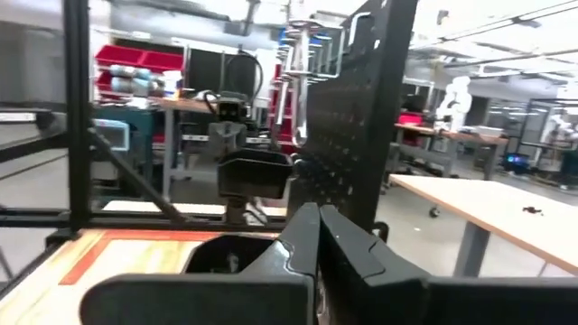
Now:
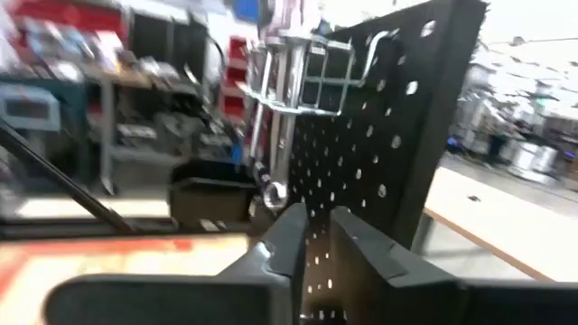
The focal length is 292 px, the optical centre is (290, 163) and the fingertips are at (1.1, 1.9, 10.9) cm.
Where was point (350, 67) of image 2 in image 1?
[342, 40]
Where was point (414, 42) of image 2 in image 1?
[377, 13]
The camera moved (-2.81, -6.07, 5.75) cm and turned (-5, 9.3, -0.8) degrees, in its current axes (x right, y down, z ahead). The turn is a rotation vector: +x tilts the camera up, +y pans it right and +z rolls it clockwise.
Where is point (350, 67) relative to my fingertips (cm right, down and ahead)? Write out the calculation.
Match in image 1: (342, 40)
Lens distortion: small
Corrected for the turn = (342, 40) rotated by (5, -9.3, 0.8) degrees = (297, 12)
Parallax in y = 12 − 67 = -55 px
Pixels from centre = 12 − 163 = -151 px
Depth = (focal length × move down − pixels from centre × move ahead) ÷ parallax = (292 × (-6.07) − (-151) × 5.75) ÷ (-55) = (-1772.44 − (-868.25)) ÷ (-55) = -904.19 ÷ (-55) = 16.4 cm
Right of the camera = (x − centre x) × depth ÷ focal length = (350 − 290) × 16.4 ÷ 292 = 3.4 cm
Down from the camera = (y − centre y) × depth ÷ focal length = (67 − 163) × 16.4 ÷ 292 = -5.4 cm
From the fingertips = (right, down, depth) − fingertips = (3.4, -5.4, 16.4) − (1.1, 1.9, 10.9) = (2.3, -7.3, 5.5) cm
Between the fingers? no
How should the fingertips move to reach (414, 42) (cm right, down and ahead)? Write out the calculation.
Match in image 1: (377, 13)
Lens distortion: small
Corrected for the turn = (377, 13) rotated by (5, -9.3, 0.8) degrees = (333, -14)
Parallax in x = 333 − 414 = -81 px
Pixels from centre = 333 − 290 = 43 px
Depth = (focal length × move right − pixels from centre × move ahead) ÷ parallax = (292 × (-2.81) − 43 × 5.75) ÷ (-81) = (-820.52 − 247.25) ÷ (-81) = -1067.77 ÷ (-81) = 13.2 cm
Right of the camera = (x − centre x) × depth ÷ focal length = (414 − 290) × 13.2 ÷ 292 = 5.6 cm
Down from the camera = (y − centre y) × depth ÷ focal length = (42 − 163) × 13.2 ÷ 292 = -5.5 cm
From the fingertips = (right, down, depth) − fingertips = (5.6, -5.5, 13.2) − (1.1, 1.9, 10.9) = (4.5, -7.4, 2.3) cm
Between the fingers? no
